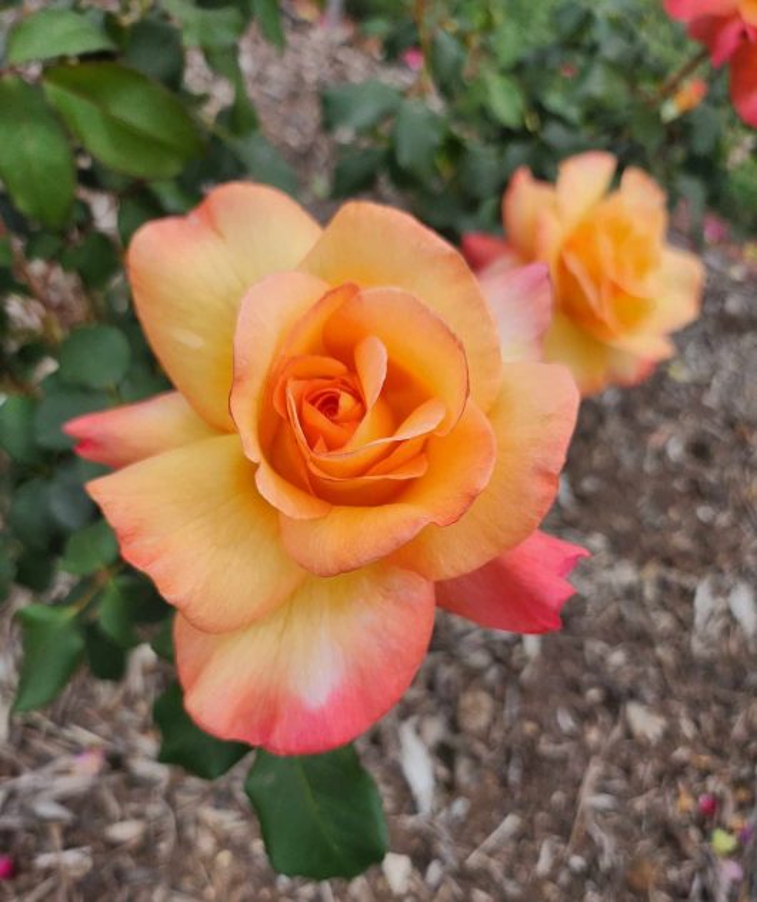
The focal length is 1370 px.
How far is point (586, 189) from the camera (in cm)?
46.0
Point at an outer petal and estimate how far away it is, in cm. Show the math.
Position in the image: (312, 662)
Edges: (189, 711), (432, 613)
Size in pixels = sqrt((432 - 189)^2 + (711 - 613)^2) = 262 px
True size: about 5.5 cm
Distance from the camera = focal length * true size / size in pixels = 1370 * 5.5 / 262 = 28.8 cm
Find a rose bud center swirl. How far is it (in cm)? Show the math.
Position in the image: (359, 396)
Edges: (316, 496), (404, 293)
Size in pixels = sqrt((404 - 316)^2 + (496 - 293)^2) = 221 px
True size: about 4.5 cm
Distance from the camera = focal length * true size / size in pixels = 1370 * 4.5 / 221 = 27.9 cm
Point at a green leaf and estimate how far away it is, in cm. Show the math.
Position in the image: (124, 119)
Edges: (46, 72), (192, 157)
Size in pixels = sqrt((192 - 46)^2 + (157 - 72)^2) = 169 px
True size: about 4.4 cm
Distance from the camera = focal length * true size / size in pixels = 1370 * 4.4 / 169 = 35.7 cm
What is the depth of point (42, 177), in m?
0.346
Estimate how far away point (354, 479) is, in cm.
27.4
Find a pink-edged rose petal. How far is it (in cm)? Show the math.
Position in the image: (516, 586)
Edges: (440, 606), (587, 555)
Size in pixels = sqrt((587 - 440)^2 + (606 - 555)^2) = 156 px
True size: about 3.4 cm
Distance from the camera = focal length * true size / size in pixels = 1370 * 3.4 / 156 = 29.9 cm
